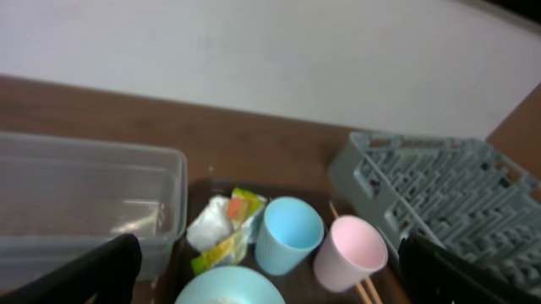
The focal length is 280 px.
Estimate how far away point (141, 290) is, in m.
0.302
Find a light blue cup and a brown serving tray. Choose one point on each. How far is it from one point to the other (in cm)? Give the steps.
Light blue cup: at (292, 231), depth ≈ 37.2 cm
Brown serving tray: at (297, 285), depth ≈ 36.1 cm
Difference in the image plane ≈ 6.9 cm
Depth difference = 37.2 - 36.1 = 1.1 cm
Straight-line distance = sqrt(difference in the image plane^2 + depth difference^2) = sqrt(6.9^2 + 1.1^2) = 7.0 cm
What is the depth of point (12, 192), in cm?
33.3
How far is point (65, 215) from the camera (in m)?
0.337
